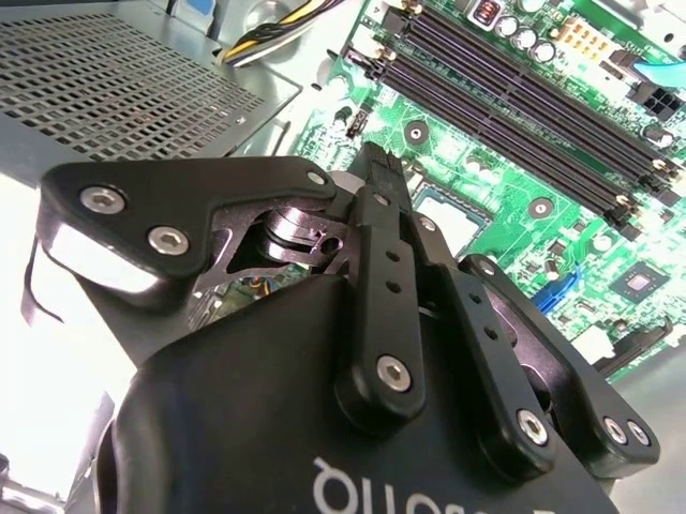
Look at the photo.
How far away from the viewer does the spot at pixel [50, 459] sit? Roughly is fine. 14 cm
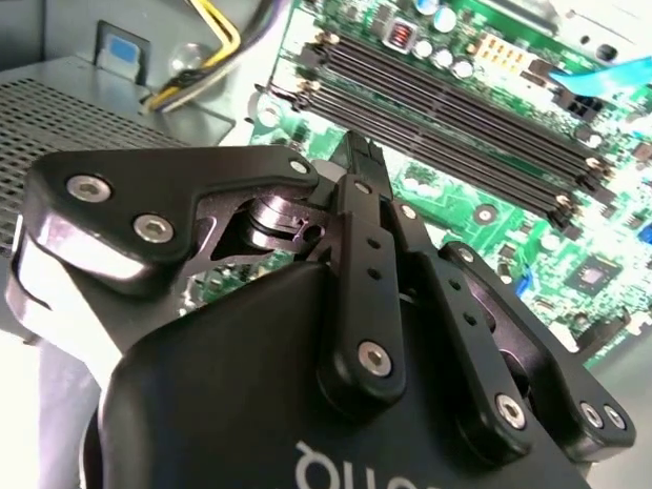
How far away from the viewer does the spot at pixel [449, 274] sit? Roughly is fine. 11 cm
